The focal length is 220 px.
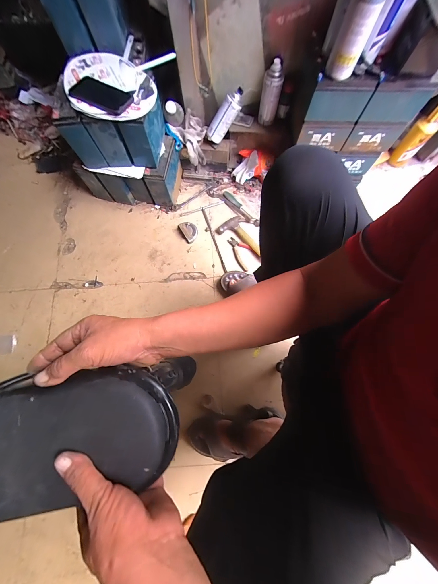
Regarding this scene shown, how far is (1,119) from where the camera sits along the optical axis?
1.01 meters

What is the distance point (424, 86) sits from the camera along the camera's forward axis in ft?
1.92

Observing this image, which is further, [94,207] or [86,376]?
[94,207]

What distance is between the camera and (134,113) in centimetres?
60.2

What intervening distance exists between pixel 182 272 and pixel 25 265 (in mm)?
622

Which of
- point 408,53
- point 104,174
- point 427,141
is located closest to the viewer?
point 408,53

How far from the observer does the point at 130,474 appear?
247mm

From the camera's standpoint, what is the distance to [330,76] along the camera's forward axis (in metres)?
0.56

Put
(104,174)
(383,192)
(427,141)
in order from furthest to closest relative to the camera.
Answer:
(383,192), (427,141), (104,174)

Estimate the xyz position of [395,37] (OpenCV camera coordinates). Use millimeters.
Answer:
(434, -627, 549)

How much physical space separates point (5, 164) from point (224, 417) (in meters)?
1.43

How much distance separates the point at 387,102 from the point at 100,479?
100.0cm

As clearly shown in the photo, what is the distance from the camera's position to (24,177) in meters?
0.99

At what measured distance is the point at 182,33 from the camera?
0.60 m

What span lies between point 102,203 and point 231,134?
1.939 feet

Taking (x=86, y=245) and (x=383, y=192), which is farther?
(x=383, y=192)

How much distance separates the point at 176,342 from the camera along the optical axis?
11.15 inches

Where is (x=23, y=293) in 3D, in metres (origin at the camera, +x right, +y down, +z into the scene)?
(-0.736, 0.006, 0.841)

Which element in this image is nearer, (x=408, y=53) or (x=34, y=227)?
(x=408, y=53)

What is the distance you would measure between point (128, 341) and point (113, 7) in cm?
90.3

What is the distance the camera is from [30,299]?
0.83 metres

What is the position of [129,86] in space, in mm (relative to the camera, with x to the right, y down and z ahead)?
(-250, -573, 621)

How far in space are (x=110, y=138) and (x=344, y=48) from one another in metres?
0.64
